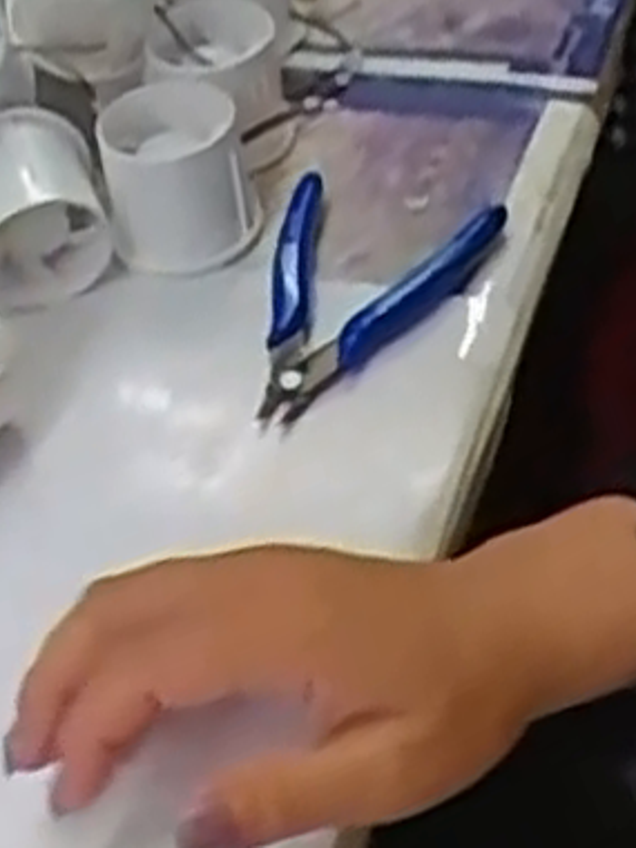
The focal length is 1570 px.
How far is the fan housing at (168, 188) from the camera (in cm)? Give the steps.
Opposite edges: (161, 81), (197, 273)
True size: about 7.3 cm
Apparent size = sqrt((197 - 161)^2 + (273 - 81)^2) = 195 px
Distance = focal length * true size / apparent size = 1570 * 7.3 / 195 = 58.8 cm
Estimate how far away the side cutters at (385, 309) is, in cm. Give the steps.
Opposite edges: (312, 170), (266, 422)
True size: about 8.9 cm
Apparent size = sqrt((312 - 266)^2 + (422 - 170)^2) = 256 px
Distance = focal length * true size / apparent size = 1570 * 8.9 / 256 = 54.6 cm
